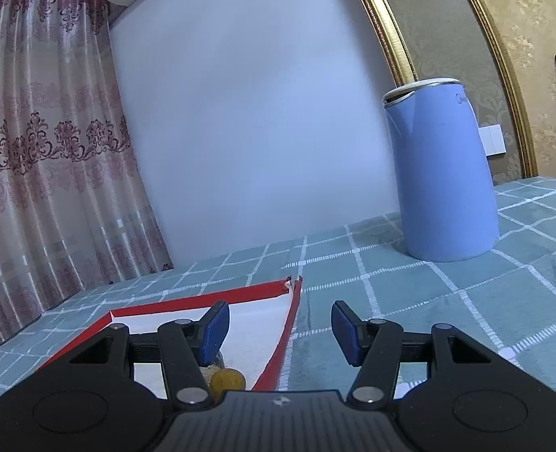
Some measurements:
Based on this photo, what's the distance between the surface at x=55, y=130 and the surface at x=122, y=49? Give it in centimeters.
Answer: 60 cm
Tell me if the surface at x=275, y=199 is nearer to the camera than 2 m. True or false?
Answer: True
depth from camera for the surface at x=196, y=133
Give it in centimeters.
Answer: 120 cm
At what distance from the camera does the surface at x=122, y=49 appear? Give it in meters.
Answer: 1.23 m
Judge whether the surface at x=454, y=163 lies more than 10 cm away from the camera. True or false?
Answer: True
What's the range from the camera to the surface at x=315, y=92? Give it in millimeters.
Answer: 984 mm
